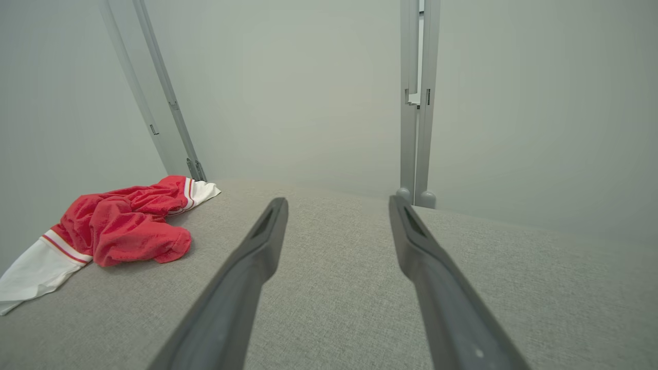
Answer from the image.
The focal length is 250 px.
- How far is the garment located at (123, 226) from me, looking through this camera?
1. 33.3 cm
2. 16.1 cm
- 1.
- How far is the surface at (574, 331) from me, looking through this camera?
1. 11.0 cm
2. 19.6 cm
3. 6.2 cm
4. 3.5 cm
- 2.
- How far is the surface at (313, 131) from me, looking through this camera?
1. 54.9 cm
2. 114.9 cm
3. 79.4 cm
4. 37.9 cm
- 3.
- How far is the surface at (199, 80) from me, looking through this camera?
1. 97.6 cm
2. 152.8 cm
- 1.
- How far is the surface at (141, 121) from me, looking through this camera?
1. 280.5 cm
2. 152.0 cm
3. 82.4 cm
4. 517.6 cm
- 3.
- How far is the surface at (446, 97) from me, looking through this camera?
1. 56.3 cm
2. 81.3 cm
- 1.
